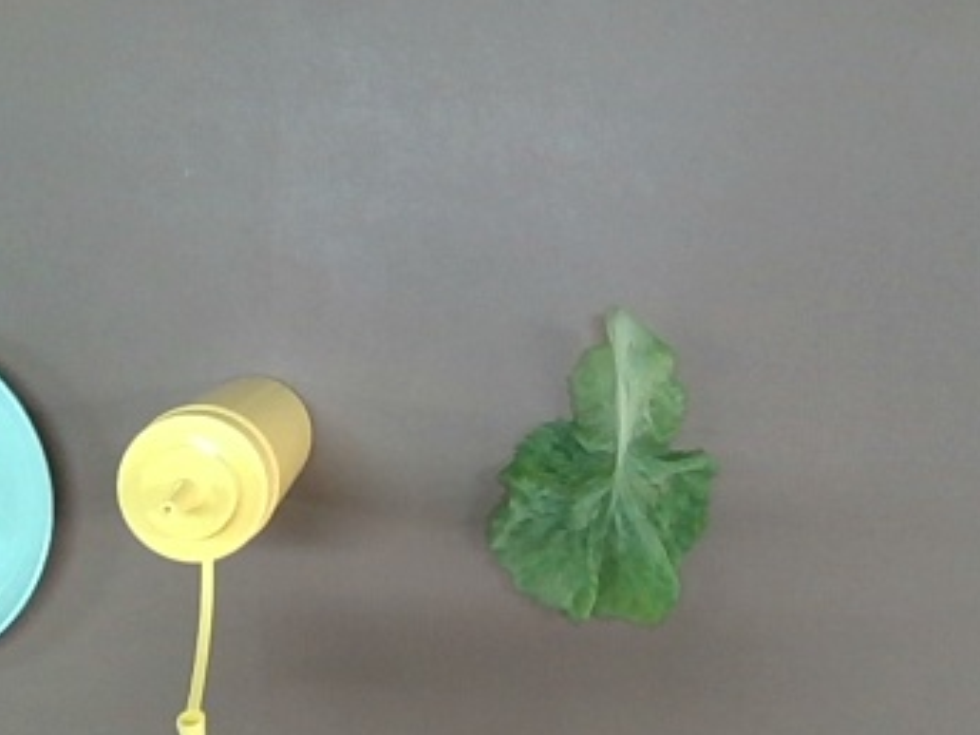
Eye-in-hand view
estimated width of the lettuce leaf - 0.108 meters.
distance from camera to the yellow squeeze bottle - 0.436 meters.
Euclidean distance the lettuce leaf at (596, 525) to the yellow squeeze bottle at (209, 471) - 0.238 meters.
